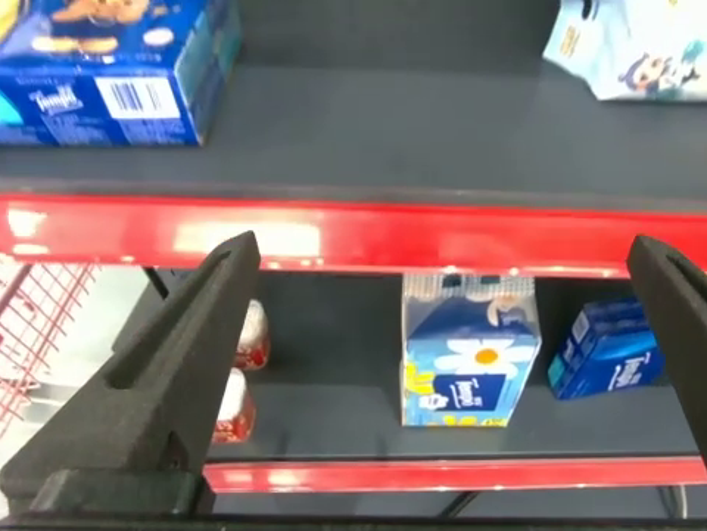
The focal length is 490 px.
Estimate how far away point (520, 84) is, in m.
0.371
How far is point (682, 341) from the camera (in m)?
0.102
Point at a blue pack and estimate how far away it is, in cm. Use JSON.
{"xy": [607, 360], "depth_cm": 58.6}
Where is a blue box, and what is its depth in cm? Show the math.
Position in the image: (470, 314)
Opposite edges: (404, 350), (538, 350)
Apparent size = 538 - 404 = 134 px
Actual size ≈ 13.7 cm
Depth = focal length * actual size / apparent size = 490 * 13.7 / 134 = 50.1 cm
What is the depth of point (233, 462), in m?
0.595
